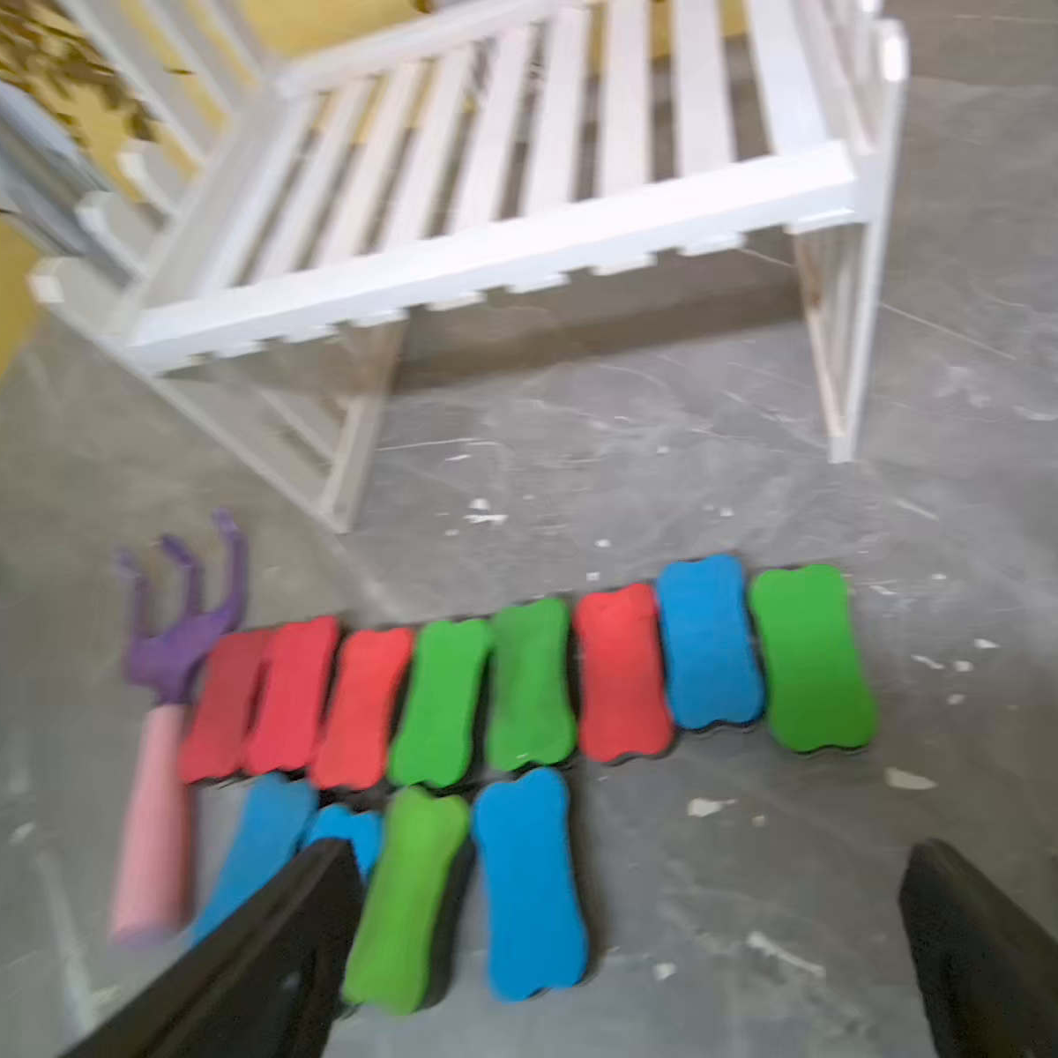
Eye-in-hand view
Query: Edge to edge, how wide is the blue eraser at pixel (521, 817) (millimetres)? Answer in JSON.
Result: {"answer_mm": 35}
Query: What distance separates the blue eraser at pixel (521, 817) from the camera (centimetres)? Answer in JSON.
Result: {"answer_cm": 23.7}
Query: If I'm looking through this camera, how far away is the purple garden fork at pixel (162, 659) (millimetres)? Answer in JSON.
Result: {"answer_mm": 334}
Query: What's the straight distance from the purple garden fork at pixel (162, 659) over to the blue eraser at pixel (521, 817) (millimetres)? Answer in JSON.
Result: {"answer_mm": 241}
